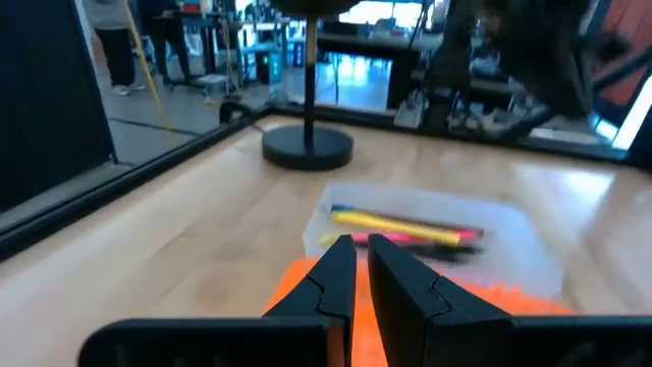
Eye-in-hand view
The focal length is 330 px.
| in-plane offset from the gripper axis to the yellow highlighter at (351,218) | right by 1.6 cm, down by 10.8 cm |
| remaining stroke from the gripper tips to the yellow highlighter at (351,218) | 24.8 cm |
